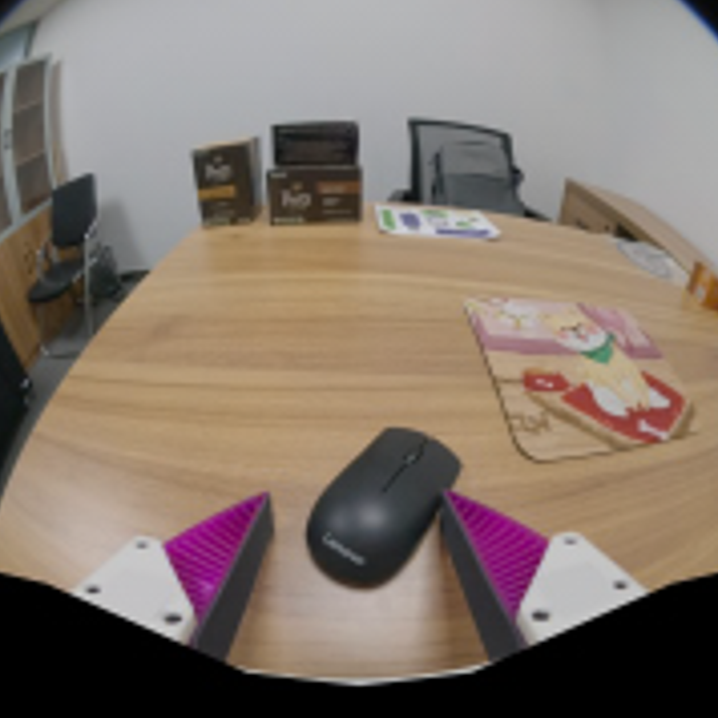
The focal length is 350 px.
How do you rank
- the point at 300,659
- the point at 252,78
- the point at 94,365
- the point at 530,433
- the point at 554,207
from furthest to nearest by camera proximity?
the point at 554,207 > the point at 252,78 > the point at 94,365 > the point at 530,433 > the point at 300,659

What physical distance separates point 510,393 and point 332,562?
19.0 cm

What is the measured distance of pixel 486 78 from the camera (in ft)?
3.820

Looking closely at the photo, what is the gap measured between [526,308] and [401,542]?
30.0 centimetres

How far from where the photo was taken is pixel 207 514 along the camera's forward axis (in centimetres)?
19.1

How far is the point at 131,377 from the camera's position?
10.95 inches

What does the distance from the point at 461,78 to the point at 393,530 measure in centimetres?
178.6

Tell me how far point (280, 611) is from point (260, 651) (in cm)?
2.9

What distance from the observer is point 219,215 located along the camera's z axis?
530 millimetres

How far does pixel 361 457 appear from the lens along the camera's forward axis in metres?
0.204

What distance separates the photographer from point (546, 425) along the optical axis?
243 millimetres

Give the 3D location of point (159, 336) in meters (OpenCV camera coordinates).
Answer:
(-0.205, -0.024, 0.322)

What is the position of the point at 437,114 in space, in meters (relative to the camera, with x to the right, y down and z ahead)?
(0.366, -1.143, 1.328)

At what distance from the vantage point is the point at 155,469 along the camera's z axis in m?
0.211

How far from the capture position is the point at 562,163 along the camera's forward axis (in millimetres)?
1384

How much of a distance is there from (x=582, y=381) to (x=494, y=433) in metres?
0.118

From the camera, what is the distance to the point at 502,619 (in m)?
0.067

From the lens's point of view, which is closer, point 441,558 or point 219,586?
point 219,586

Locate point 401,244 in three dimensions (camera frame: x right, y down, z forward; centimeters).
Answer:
(6.0, -16.2, 47.8)

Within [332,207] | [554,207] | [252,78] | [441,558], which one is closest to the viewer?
[441,558]

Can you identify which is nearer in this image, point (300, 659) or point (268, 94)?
point (300, 659)

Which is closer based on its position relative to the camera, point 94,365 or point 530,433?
point 530,433

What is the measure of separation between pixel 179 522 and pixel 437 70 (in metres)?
1.800
